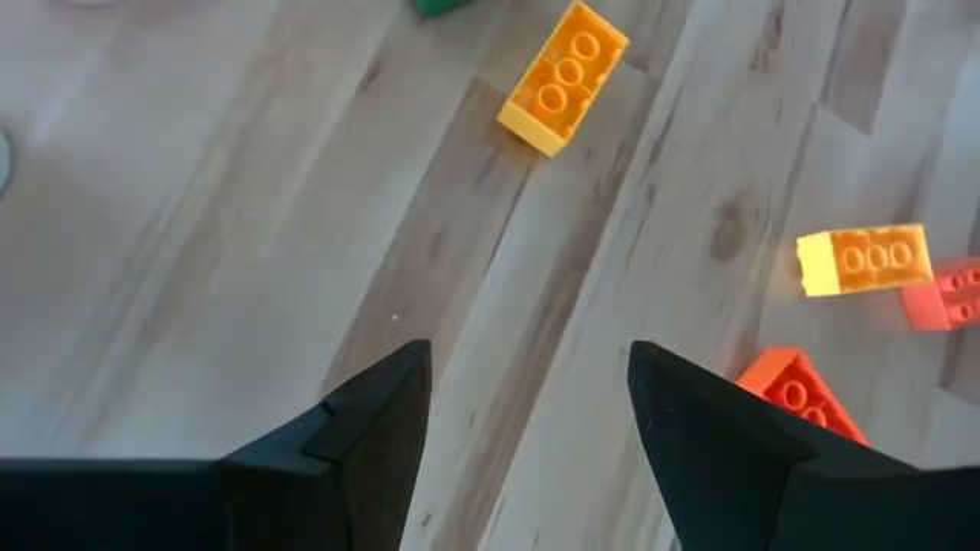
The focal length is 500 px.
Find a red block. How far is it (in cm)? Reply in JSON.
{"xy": [797, 389], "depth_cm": 23.3}
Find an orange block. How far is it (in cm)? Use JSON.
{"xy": [565, 77], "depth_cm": 22.7}
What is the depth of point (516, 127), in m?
0.227
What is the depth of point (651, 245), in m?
0.246
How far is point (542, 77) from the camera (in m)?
0.222
